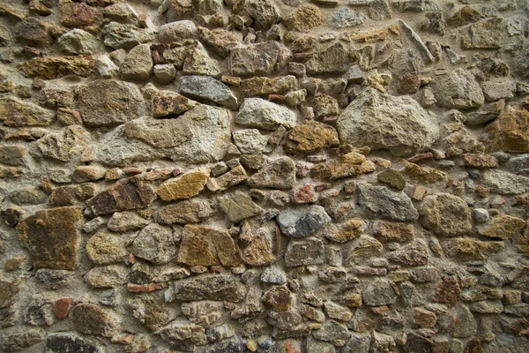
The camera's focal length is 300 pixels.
Compute the real length of the large stone located at x=387, y=123. Tell me briefly.
0.47 m end to end.

